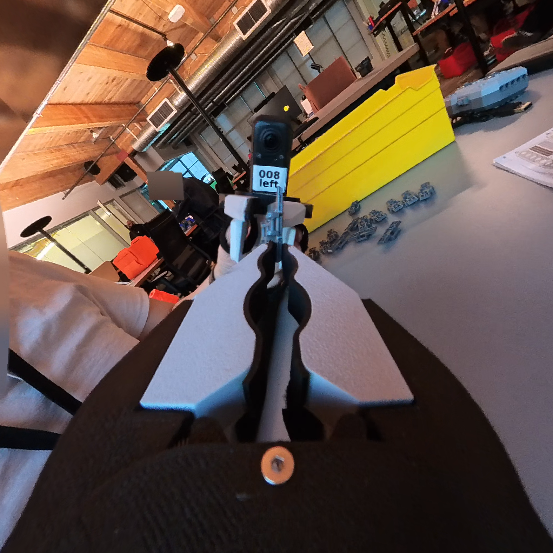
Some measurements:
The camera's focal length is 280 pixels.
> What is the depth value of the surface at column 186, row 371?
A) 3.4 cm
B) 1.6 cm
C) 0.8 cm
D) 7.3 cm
D)
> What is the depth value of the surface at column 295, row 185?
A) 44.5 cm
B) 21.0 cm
A)
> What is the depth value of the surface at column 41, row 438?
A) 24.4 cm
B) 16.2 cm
A)
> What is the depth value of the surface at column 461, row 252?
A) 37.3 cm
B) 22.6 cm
B)
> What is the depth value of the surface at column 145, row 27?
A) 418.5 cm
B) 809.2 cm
A)
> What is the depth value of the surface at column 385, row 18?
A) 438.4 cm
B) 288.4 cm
A)
